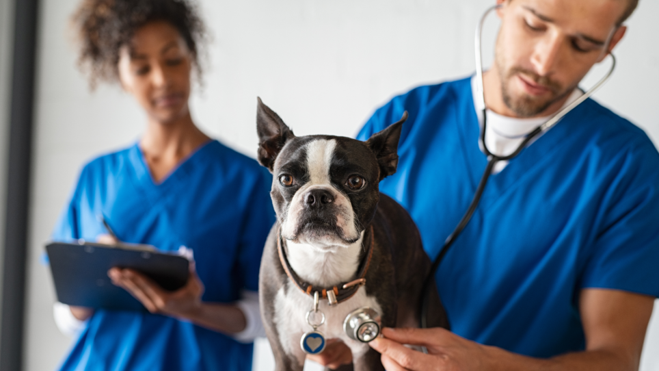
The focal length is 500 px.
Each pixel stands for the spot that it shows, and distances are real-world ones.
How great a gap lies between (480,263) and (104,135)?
181 cm

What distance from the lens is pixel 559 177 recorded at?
1053 mm

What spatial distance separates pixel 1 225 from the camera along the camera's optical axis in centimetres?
223

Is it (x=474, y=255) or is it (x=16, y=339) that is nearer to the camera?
(x=474, y=255)

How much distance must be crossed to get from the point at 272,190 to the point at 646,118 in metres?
1.38

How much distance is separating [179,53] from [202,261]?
1.99ft

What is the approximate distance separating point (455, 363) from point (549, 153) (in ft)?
1.84

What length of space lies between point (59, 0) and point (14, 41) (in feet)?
0.89

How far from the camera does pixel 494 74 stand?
3.64 ft

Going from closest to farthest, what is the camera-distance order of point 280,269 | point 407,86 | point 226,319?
point 280,269, point 226,319, point 407,86

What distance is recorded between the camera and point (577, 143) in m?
1.06

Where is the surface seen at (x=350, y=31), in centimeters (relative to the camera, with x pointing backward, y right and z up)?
(-182, 8, 56)

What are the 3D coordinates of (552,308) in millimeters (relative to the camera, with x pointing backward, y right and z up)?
(-1013, 450, -248)

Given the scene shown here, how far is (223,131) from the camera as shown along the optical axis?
6.60 feet

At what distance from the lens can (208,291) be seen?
4.73ft

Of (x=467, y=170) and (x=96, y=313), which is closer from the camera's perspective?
(x=467, y=170)

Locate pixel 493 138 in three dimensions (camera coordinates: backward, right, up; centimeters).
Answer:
(-103, 34, 10)

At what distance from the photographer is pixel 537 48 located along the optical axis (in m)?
0.96

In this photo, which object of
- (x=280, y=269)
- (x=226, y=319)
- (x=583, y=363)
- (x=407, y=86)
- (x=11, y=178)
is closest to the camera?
(x=280, y=269)

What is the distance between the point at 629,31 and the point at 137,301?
1619 millimetres

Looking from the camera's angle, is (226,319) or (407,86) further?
(407,86)

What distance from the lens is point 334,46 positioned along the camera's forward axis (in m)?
1.83

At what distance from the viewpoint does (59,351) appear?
2309 mm
